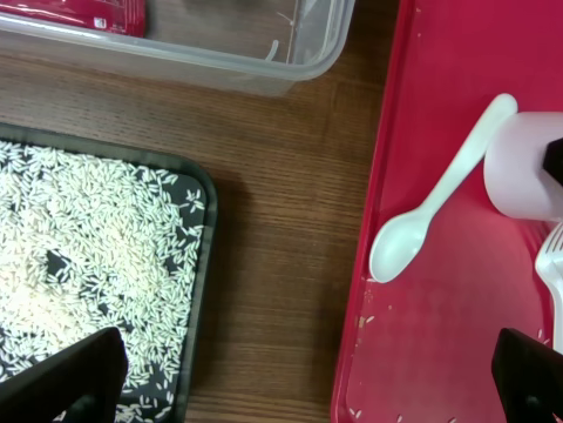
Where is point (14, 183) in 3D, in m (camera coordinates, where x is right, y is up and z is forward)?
(-0.153, 0.016, 0.232)

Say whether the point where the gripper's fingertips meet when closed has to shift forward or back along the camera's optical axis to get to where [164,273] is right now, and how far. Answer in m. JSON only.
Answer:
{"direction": "forward", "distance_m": 0.151}

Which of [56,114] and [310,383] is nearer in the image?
[56,114]

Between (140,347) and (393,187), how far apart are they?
7.67 inches

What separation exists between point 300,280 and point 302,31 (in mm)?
162

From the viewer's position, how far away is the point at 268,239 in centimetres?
25.5

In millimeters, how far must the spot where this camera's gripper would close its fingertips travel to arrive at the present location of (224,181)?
168

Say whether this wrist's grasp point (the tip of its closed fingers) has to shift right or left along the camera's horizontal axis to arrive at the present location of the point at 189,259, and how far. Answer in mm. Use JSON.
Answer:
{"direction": "left", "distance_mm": 65}

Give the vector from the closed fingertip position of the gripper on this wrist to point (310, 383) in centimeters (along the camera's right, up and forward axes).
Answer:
(1.4, -8.8, 17.3)

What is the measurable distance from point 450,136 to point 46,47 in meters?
0.26

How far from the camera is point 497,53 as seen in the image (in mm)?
256

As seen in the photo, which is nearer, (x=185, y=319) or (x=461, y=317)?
(x=185, y=319)

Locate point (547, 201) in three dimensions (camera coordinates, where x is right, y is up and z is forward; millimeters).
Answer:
(158, 6, 213)

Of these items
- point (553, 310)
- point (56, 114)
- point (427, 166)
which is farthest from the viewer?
point (553, 310)

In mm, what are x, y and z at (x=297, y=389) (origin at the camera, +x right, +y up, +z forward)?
(12, -125, 268)

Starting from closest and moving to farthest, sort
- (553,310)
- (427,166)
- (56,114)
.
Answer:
(56,114) < (427,166) < (553,310)

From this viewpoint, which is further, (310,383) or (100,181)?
(310,383)

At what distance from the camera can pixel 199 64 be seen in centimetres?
18.8

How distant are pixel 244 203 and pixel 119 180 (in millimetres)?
76

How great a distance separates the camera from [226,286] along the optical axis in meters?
0.26

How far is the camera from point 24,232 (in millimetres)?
234

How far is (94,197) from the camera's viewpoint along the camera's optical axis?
237mm

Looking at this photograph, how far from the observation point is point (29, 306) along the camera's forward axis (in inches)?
9.35

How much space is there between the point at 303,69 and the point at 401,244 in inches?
5.72

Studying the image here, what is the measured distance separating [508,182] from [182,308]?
22.6 cm

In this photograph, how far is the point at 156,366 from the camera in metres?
0.25

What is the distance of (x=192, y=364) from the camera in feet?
0.84
